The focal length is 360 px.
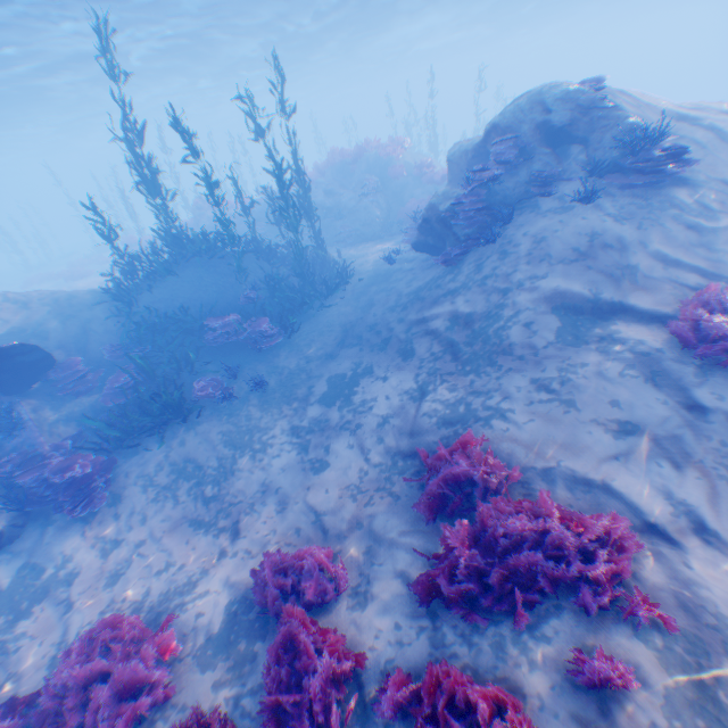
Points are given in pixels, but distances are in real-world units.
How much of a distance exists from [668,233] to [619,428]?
4984mm

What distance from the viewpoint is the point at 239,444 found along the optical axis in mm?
9062

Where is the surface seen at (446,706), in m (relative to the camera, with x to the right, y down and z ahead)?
(0.77, 3.18, 3.38)

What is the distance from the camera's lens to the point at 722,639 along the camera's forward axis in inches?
133

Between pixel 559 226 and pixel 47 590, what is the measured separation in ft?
43.5

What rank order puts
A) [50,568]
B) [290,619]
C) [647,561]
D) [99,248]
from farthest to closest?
[99,248] > [50,568] > [290,619] > [647,561]

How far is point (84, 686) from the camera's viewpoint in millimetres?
4930

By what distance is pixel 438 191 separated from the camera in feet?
36.1

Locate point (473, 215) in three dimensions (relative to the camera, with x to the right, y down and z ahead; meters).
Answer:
(2.81, -3.80, 9.33)

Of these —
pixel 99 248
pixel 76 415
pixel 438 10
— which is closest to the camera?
pixel 76 415

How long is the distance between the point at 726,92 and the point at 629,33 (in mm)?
28552

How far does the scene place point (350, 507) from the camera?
261 inches

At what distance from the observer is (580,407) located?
595 centimetres

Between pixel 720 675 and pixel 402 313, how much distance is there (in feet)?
27.1

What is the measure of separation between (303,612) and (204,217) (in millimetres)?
23487

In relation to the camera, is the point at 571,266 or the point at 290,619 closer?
the point at 290,619

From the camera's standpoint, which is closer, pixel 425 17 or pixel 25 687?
pixel 25 687

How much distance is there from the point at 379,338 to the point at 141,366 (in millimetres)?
7115

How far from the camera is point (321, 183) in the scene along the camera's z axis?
21406 mm

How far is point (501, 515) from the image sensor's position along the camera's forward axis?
14.9 feet

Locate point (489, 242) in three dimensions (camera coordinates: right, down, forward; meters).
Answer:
(3.14, -3.03, 9.09)

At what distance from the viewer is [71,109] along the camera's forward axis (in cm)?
3522

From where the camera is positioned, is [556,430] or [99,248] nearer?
[556,430]
